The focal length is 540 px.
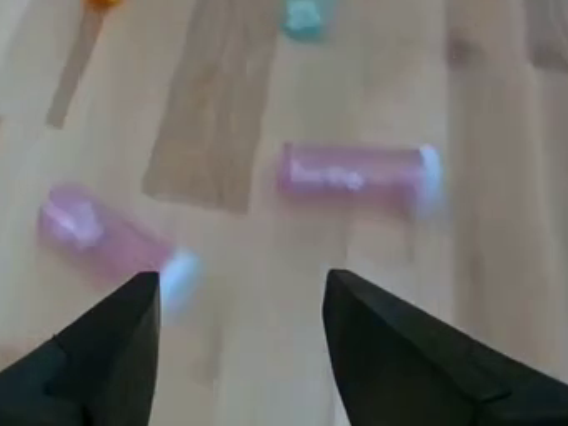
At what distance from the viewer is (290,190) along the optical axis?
0.775ft

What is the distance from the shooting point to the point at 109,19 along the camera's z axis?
10.61 inches

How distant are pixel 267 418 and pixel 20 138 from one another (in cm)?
15.9

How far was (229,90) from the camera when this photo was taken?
260 millimetres

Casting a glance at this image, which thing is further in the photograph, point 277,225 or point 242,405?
point 277,225

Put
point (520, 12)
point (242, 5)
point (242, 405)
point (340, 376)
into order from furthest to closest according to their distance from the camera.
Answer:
point (520, 12) > point (242, 5) > point (242, 405) > point (340, 376)

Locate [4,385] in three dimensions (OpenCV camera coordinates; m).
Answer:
(-0.032, 0.020, 0.058)

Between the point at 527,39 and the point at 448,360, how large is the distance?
280 mm

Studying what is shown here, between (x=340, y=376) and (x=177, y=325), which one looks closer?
(x=340, y=376)

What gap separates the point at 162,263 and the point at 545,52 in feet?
0.75

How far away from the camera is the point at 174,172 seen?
0.768 feet

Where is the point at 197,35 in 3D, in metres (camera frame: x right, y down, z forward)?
(-0.045, -0.092, 0.273)

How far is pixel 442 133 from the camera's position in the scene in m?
0.27

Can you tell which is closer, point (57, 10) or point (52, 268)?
point (52, 268)

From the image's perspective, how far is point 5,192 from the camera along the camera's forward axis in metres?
0.22

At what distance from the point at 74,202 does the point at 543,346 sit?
0.642ft

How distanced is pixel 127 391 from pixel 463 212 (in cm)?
20.2

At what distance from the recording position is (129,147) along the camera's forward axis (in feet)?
0.78

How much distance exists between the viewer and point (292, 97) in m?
0.26

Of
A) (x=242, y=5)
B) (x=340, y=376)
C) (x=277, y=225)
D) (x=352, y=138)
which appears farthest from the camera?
(x=242, y=5)

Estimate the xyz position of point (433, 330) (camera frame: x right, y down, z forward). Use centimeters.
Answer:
(2.1, 1.7, 8.2)

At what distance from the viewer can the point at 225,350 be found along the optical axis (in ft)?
0.67

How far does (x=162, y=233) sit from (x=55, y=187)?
0.05 metres
